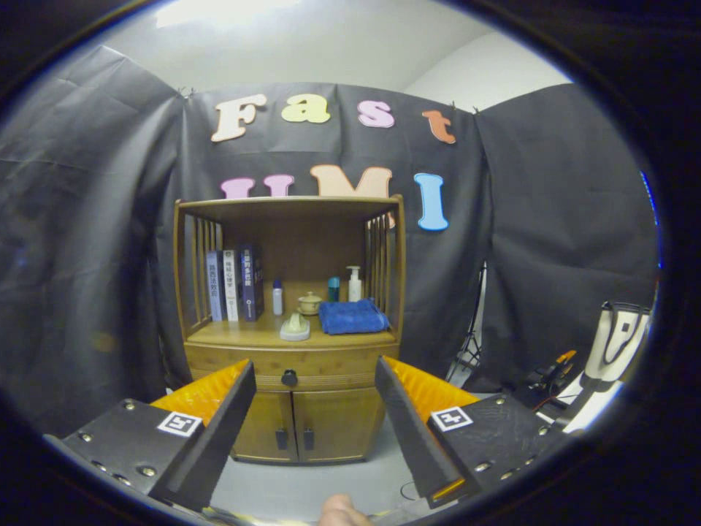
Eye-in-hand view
Input: How far does the surface at <220, 114> lie from the point of view of this shot? Give it in centimetres. Just the number.
Output: 85.6
Input: How far does the little teapot at <310, 302> lie from the point of view of this shot? Give it in centimetres. Just the number.
Output: 76.0
Input: How far does the countertop at <252, 332> lie from the point of view of this shot? Give it in centimetres. Just the number.
Output: 57.6
Input: How far does the dark round knob at <289, 378> lie from the point of view of this shot? Give it in centimetres. Just the number.
Output: 48.0
